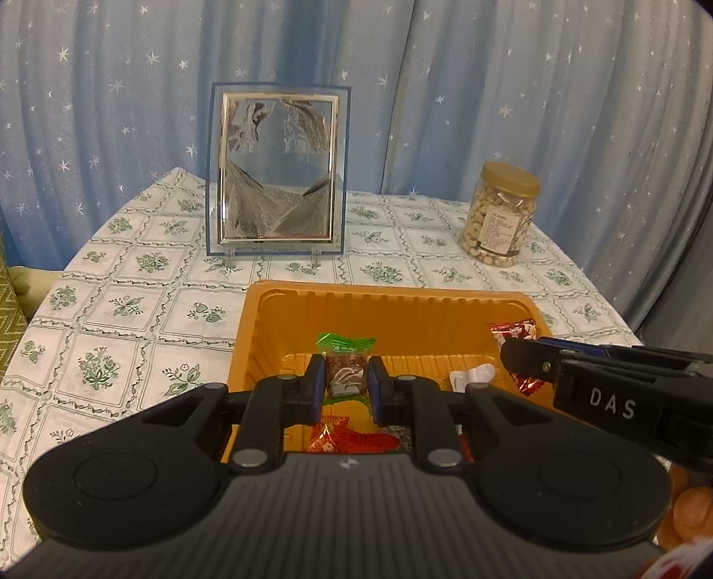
camera depth of the green-topped snack at pixel <346, 361>:
15 centimeters.
lens-to-table at pixel <134, 303> distance:
32 centimeters.
point <141, 132> or point <505, 440> nearer camera:
Point <505, 440>.
point <176, 412> depth value:
8 centimeters.
shallower of point <406, 131> and point <329, 285>:
Point <329, 285>.
